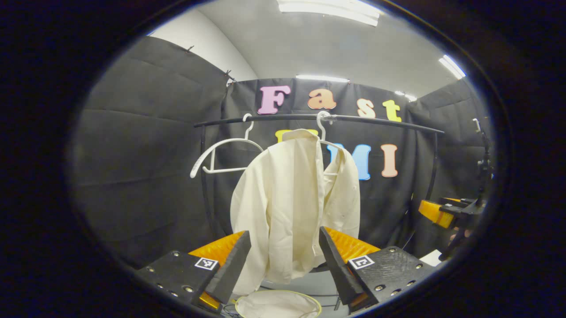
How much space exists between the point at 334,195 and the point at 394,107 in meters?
1.022

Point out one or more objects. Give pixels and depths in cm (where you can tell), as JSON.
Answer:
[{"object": "black rail", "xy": [376, 121], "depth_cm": 33.6}, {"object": "cream shirt", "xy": [292, 203], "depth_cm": 30.9}, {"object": "white hanger", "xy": [324, 132]}, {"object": "white laundry hamper", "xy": [278, 304]}]

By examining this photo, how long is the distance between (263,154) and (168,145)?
792 millimetres

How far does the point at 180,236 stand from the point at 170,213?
224 millimetres

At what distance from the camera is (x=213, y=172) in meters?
0.302

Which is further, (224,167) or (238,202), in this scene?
(224,167)

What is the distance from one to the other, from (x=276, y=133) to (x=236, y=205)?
90.4 centimetres

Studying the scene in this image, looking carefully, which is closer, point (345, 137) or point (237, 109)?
point (345, 137)

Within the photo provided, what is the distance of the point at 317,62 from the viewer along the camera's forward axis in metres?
2.065

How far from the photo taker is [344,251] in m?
0.083

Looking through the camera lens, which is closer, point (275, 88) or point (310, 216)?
point (310, 216)

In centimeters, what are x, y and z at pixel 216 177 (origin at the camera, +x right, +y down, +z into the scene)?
(-56.3, 15.6, 109.2)

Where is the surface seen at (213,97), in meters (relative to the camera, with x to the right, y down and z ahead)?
(-0.631, -0.660, 1.053)

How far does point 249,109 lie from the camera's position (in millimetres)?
1181

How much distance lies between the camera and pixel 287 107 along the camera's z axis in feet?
3.757

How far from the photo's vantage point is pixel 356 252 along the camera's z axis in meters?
0.076

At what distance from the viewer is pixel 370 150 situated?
927 mm

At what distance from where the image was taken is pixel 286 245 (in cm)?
28.9
